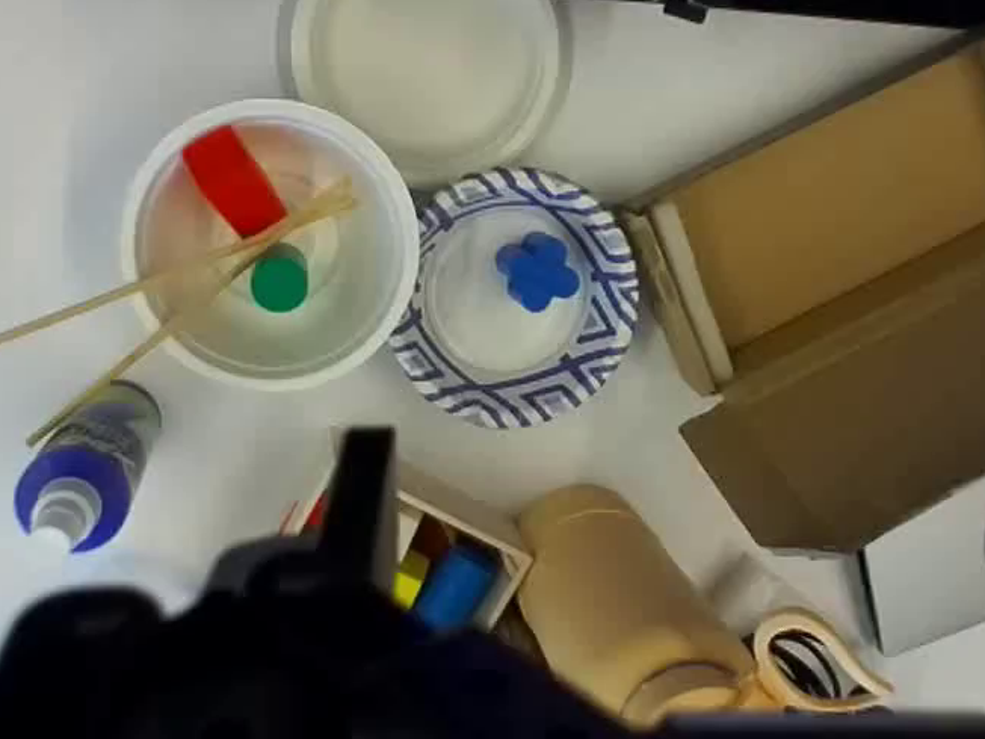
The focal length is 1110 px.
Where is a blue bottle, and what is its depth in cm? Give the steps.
Position in the image: (86, 469)
Edges: (46, 441), (136, 487)
Size in the image = √((136 − 46)² + (487 − 441)²) = 101 px
Actual size ≈ 4.6 cm
Depth = focal length × actual size / size in the image = 1110 × 4.6 / 101 = 50.6 cm
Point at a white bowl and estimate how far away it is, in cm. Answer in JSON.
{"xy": [262, 348], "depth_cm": 62.6}
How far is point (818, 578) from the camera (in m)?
0.75
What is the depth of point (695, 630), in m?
0.53
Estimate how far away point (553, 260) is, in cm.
64.0
